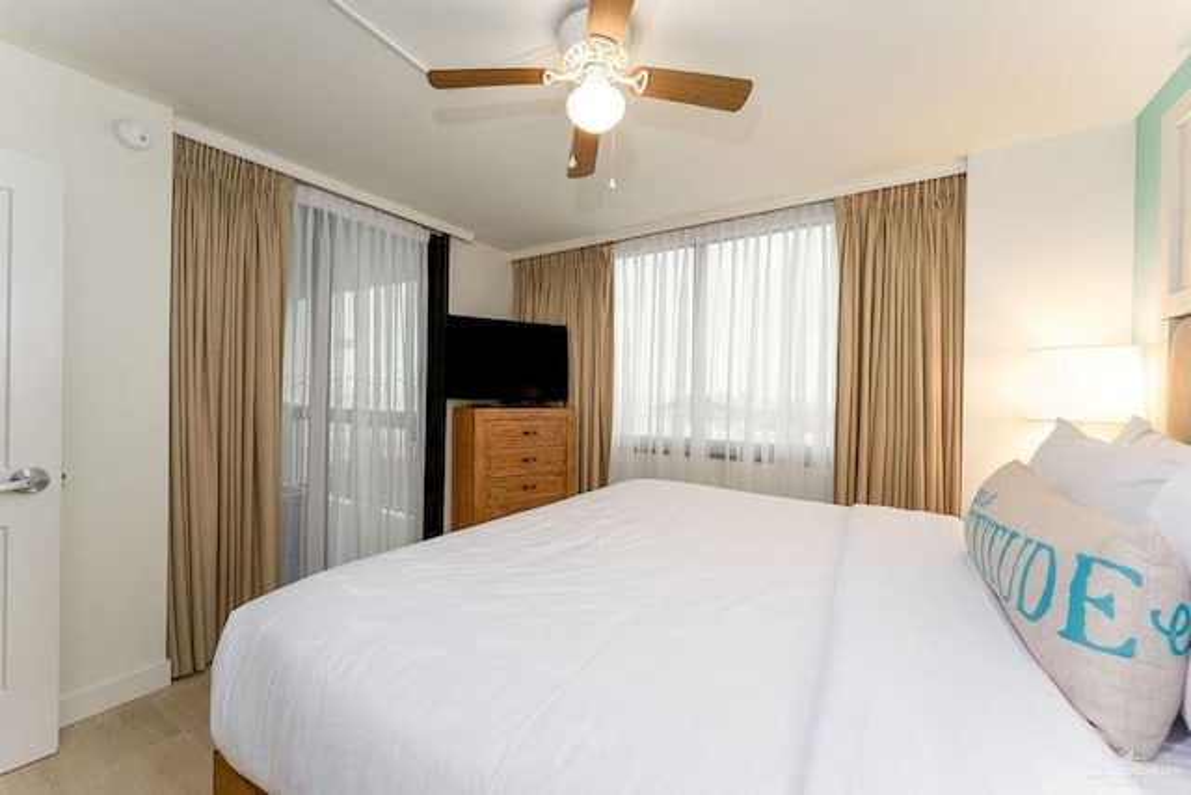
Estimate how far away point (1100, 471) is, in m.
1.046
